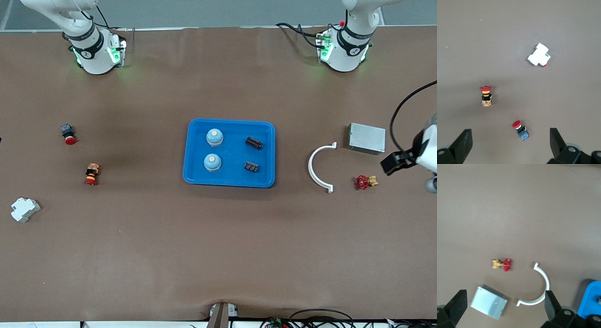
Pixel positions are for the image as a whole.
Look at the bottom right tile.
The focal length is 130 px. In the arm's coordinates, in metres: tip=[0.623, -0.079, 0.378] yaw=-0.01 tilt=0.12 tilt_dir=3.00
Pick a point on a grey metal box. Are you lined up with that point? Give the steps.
Grey metal box: pixel (488, 302)
Spot straight below the gripper: (523, 255)
Error right in the image ~ -0.143 m
Error up in the image ~ -0.187 m
Image right, in the arm's axes = (cos(yaw), sin(yaw)) = (cos(-0.01), sin(-0.01)) = (1.000, -0.010)
Image up, in the arm's axes = (-sin(yaw), cos(yaw)) = (0.010, 1.000)
Move = error right * image right + error up * image up = -0.143 * (1.000, -0.010) + (-0.187) * (0.010, 1.000) = (-0.145, -0.186) m
Target = tip + move = (0.623, -0.079) + (-0.145, -0.186) = (0.478, -0.265) m
Distance to move = sqrt((-0.145)**2 + (-0.186)**2) = 0.236 m
Lined up (within 0.02 m)? 0.236 >= 0.02, so no
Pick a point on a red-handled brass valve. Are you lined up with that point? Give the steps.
Red-handled brass valve: pixel (502, 264)
Spot straight below the gripper: (523, 255)
Error right in the image ~ -0.083 m
Error up in the image ~ -0.032 m
Image right, in the arm's axes = (cos(yaw), sin(yaw)) = (cos(-0.01), sin(-0.01)) = (1.000, -0.010)
Image up, in the arm's axes = (-sin(yaw), cos(yaw)) = (0.010, 1.000)
Move = error right * image right + error up * image up = -0.083 * (1.000, -0.010) + (-0.032) * (0.010, 1.000) = (-0.083, -0.031) m
Target = tip + move = (0.623, -0.079) + (-0.083, -0.031) = (0.540, -0.110) m
Distance to move = sqrt((-0.083)**2 + (-0.031)**2) = 0.089 m
Lined up (within 0.02 m)? 0.089 >= 0.02, so no
